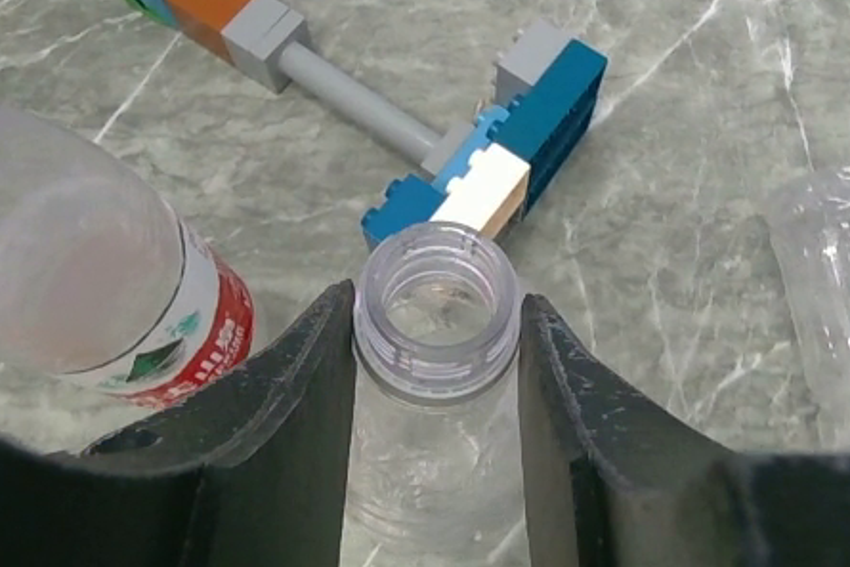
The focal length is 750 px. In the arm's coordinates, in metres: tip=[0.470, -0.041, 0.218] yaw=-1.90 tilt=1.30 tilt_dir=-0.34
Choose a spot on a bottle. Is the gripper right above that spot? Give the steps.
Bottle: at (12, 233)
Where the gripper would land: (447, 437)
Offset right in the image ≈ -0.100 m
Offset up in the image ≈ 0.021 m
Image right, in the arm's axes = (cos(yaw), sin(yaw)) = (cos(-1.90), sin(-1.90)) = (-0.323, -0.946)
Image up, in the arm's axes = (-sin(yaw), cos(yaw)) = (0.946, -0.323)
Move = offset right × image right + offset up × image up = -0.100 × (-0.323, -0.946) + 0.021 × (0.946, -0.323) = (0.052, 0.088) m
New position = tip + move = (0.470, -0.041) + (0.052, 0.088) = (0.522, 0.047) m
Distance to move = √(0.052² + 0.088²) = 0.102 m
Lined up (within 0.02 m)? 0.102 ≥ 0.02, so no
